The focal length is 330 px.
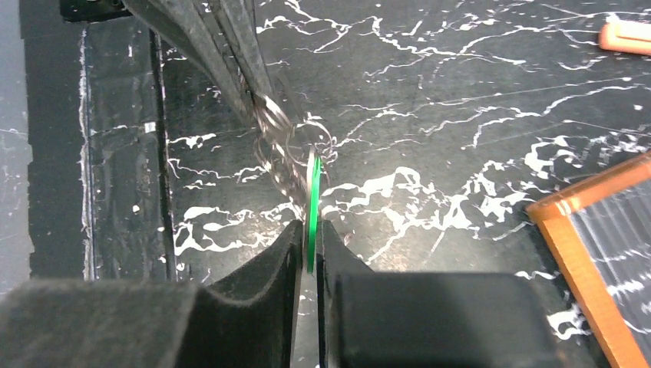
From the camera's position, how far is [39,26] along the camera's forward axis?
318 mm

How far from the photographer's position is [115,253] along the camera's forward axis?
0.936 feet

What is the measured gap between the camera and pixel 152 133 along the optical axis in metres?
0.30

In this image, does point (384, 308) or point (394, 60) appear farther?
point (394, 60)

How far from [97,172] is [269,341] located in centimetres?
30.0

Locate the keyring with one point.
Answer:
(278, 142)

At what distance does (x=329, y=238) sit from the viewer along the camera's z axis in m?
0.12

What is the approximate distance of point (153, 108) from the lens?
0.30 m

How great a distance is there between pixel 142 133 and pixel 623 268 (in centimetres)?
42.4

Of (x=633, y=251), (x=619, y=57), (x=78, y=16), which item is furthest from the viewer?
(x=78, y=16)

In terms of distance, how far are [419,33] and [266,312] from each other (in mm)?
302

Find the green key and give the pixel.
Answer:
(312, 201)

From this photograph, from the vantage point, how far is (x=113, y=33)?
31.5cm

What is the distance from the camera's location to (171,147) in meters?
0.30

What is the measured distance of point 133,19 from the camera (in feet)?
1.04

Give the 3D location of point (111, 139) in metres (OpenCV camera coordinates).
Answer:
(-0.195, -0.044, 0.300)

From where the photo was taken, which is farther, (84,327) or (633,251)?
(633,251)

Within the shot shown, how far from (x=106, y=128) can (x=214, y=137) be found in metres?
0.10

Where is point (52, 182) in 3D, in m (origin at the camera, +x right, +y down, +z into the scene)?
(-0.245, -0.005, 0.295)
